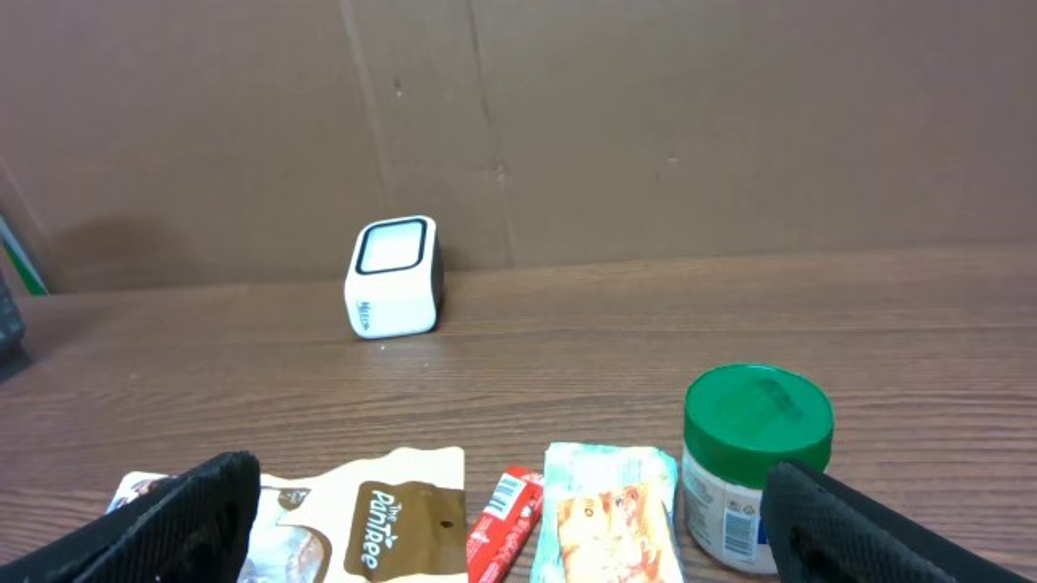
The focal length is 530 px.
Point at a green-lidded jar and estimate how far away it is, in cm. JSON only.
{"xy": [757, 410], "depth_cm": 24.8}
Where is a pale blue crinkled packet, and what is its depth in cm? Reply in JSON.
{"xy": [585, 468], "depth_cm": 30.8}
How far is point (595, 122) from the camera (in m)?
0.564
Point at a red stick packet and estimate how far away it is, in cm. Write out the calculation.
Pixel: (509, 517)
Edge pixels: (481, 515), (525, 540)
Size in pixels = √((525 - 481)² + (540 - 515)²) = 51 px
Real size ≈ 2.8 cm
Distance = focal length · real size / size in pixels = 530 · 2.8 / 51 = 29.1 cm
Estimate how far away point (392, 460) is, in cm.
36.0
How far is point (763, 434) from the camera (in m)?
0.234
